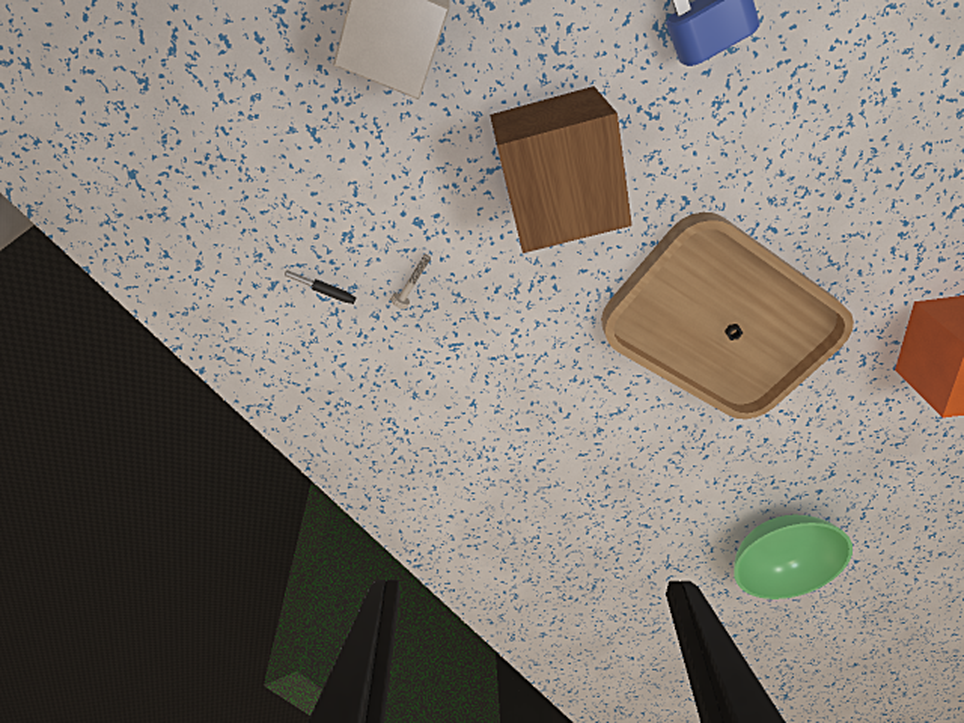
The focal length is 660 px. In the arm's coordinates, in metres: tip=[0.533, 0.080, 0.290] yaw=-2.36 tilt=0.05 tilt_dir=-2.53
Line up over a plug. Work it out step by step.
Plug: at (710, 27)
Spot straight below the gripper: (473, 137)
Gap right in the picture ≈ 0.115 m
Gap up in the picture ≈ 0.058 m
Picture right, in the arm's axes = (cos(yaw), sin(yaw)) = (cos(-2.36), sin(-2.36)) = (-0.710, -0.704)
Picture up, in the arm's axes = (-sin(yaw), cos(yaw)) = (0.704, -0.710)
Move = gap right × picture right + gap up × picture up = 0.115 × (-0.710, -0.704) + 0.058 × (0.704, -0.710) = (-0.041, -0.122) m
New position = tip + move = (0.533, 0.080) + (-0.041, -0.122) = (0.492, -0.042) m
Length of the move = √((-0.041)² + (-0.122)²) = 0.129 m
Already lined up (within 0.02 m)? 0.129 ≥ 0.02, so no
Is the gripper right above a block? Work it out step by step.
Block: at (392, 41)
Spot straight below the gripper: (473, 137)
Gap right in the picture ≈ -0.038 m
Gap up in the picture ≈ 0.055 m
Picture right, in the arm's axes = (cos(yaw), sin(yaw)) = (cos(-2.36), sin(-2.36)) = (-0.710, -0.704)
Picture up, in the arm's axes = (-sin(yaw), cos(yaw)) = (0.704, -0.710)
Move = gap right × picture right + gap up × picture up = -0.038 × (-0.710, -0.704) + 0.055 × (0.704, -0.710) = (0.066, -0.012) m
New position = tip + move = (0.533, 0.080) + (0.066, -0.012) = (0.599, 0.068) m
Length of the move = √(0.066² + (-0.012)²) = 0.067 m
Lined up (within 0.02 m)? 0.067 ≥ 0.02, so no
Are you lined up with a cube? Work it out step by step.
Cube: at (564, 167)
Spot straight below the gripper: (473, 137)
Gap right in the picture ≈ 0.042 m
Gap up in the picture ≈ 0.001 m
Picture right, in the arm's axes = (cos(yaw), sin(yaw)) = (cos(-2.36), sin(-2.36)) = (-0.710, -0.704)
Picture up, in the arm's axes = (-sin(yaw), cos(yaw)) = (0.704, -0.710)
Move = gap right × picture right + gap up × picture up = 0.042 × (-0.710, -0.704) + 0.001 × (0.704, -0.710) = (-0.029, -0.030) m
New position = tip + move = (0.533, 0.080) + (-0.029, -0.030) = (0.504, 0.050) m
Length of the move = √((-0.029)² + (-0.030)²) = 0.042 m
Lined up (within 0.02 m)? 0.042 ≥ 0.02, so no
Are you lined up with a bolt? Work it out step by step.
Bolt: at (401, 297)
Spot straight below the gripper: (473, 137)
Gap right in the picture ≈ -0.046 m
Gap up in the picture ≈ -0.096 m
Picture right, in the arm's axes = (cos(yaw), sin(yaw)) = (cos(-2.36), sin(-2.36)) = (-0.710, -0.704)
Picture up, in the arm's axes = (-sin(yaw), cos(yaw)) = (0.704, -0.710)
Move = gap right × picture right + gap up × picture up = -0.046 × (-0.710, -0.704) + (-0.096) × (0.704, -0.710) = (-0.035, 0.101) m
New position = tip + move = (0.533, 0.080) + (-0.035, 0.101) = (0.498, 0.181) m
Length of the move = √((-0.035)² + 0.101²) = 0.107 m
Lined up (within 0.02 m)? 0.107 ≥ 0.02, so no
